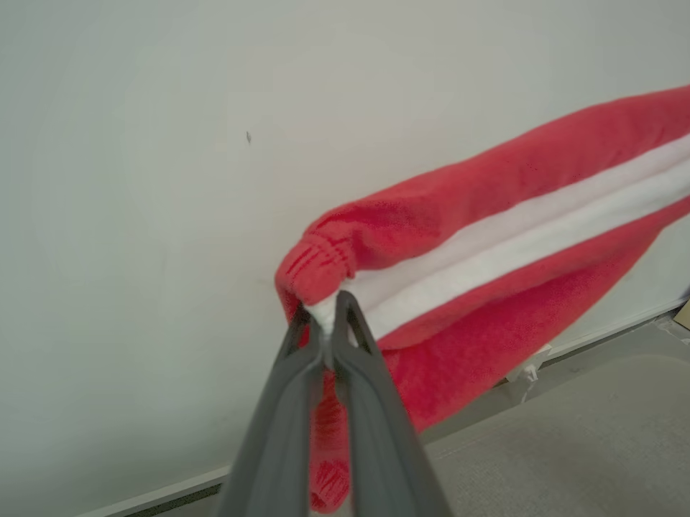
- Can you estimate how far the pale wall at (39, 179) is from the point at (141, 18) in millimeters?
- 111 millimetres
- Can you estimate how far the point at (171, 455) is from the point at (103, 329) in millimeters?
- 198 millimetres
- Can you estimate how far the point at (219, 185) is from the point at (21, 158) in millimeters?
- 112 millimetres
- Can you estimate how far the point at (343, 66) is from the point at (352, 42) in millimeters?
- 15 millimetres
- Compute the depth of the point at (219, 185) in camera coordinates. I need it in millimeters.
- 228 millimetres
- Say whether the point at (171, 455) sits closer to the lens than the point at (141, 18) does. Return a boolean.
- false
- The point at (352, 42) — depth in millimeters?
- 211 millimetres
